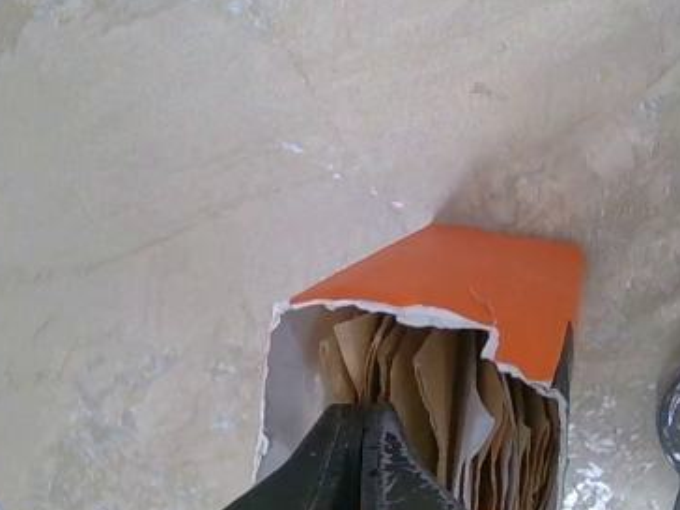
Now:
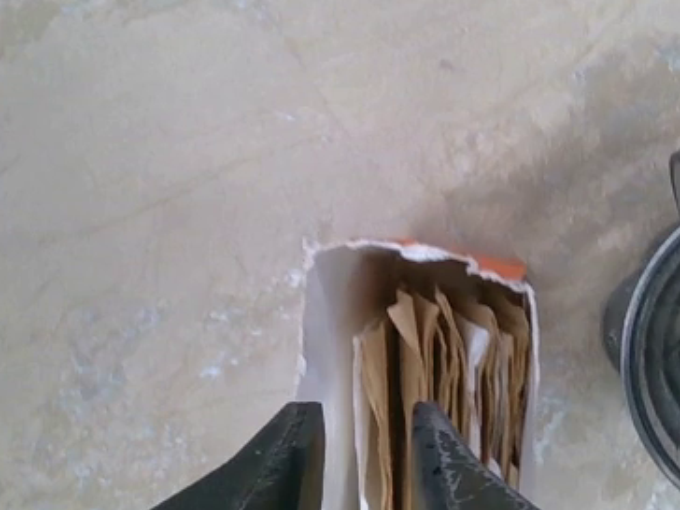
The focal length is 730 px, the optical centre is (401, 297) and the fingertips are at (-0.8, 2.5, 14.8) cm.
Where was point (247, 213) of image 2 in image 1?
[252, 258]
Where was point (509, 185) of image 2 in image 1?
[554, 240]
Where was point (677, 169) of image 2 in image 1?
out of view
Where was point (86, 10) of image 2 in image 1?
[62, 14]
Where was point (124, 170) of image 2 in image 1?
[117, 204]
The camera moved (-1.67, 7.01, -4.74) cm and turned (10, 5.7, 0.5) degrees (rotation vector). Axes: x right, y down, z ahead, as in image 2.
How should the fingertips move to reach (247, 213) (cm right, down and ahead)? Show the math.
Match in image 1: (252, 258)
Lens distortion: small
Corrected for the turn = (252, 258) rotated by (-10, -5.7, -0.5) degrees = (173, 388)
Parallax in y = 388 - 213 = 175 px
Pixels from centre = 388 - 297 = 91 px
Depth = (focal length × move down - pixels from centre × move ahead) / parallax = (730 × 7.01 - 91 × (-4.74)) / 175 = (5117.3 - (-431.34)) / 175 = 5548.64 / 175 = 31.7 cm
Right of the camera = (x - centre x) × depth / focal length = (247 - 401) × 31.7 / 730 = -6.7 cm
Down from the camera = (y - centre y) × depth / focal length = (213 - 297) × 31.7 / 730 = -3.6 cm
From the fingertips = (right, down, depth) - fingertips = (-6.7, -3.6, 31.7) - (-0.8, 2.5, 14.8) = (-5.9, -6.1, 16.9) cm
If I closed now, would that point be between the fingertips? no
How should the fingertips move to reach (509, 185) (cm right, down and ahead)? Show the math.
Match in image 1: (554, 240)
Lens distortion: small
Corrected for the turn = (554, 240) rotated by (-10, -5.7, -0.5) degrees = (480, 367)
Parallax in y = 367 - 185 = 182 px
Pixels from centre = 367 - 297 = 70 px
Depth = (focal length × move down - pixels from centre × move ahead) / parallax = (730 × 7.01 - 70 × (-4.74)) / 182 = (5117.3 - (-331.8)) / 182 = 5449.1 / 182 = 29.9 cm
Right of the camera = (x - centre x) × depth / focal length = (509 - 401) × 29.9 / 730 = 4.4 cm
Down from the camera = (y - centre y) × depth / focal length = (185 - 297) × 29.9 / 730 = -4.6 cm
From the fingertips = (right, down, depth) - fingertips = (4.4, -4.6, 29.9) - (-0.8, 2.5, 14.8) = (5.2, -7.1, 15.1) cm
If I closed now, would that point be between the fingertips? no
